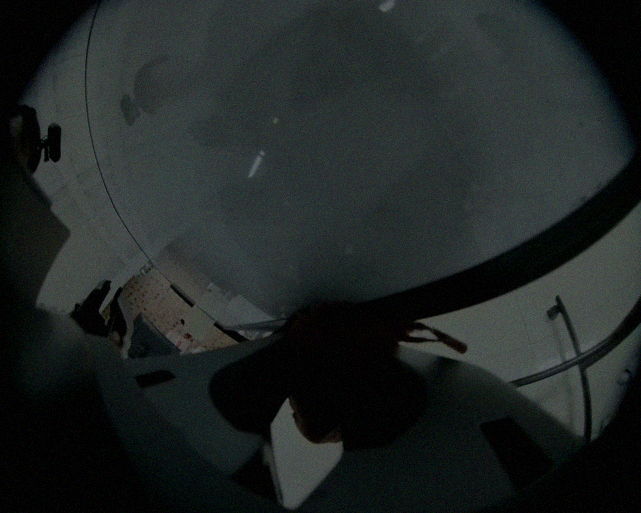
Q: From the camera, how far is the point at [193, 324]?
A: 0.45m.
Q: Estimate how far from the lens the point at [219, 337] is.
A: 2.02m.
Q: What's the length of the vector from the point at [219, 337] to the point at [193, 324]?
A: 2.20m.
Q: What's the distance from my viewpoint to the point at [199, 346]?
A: 1.77m.
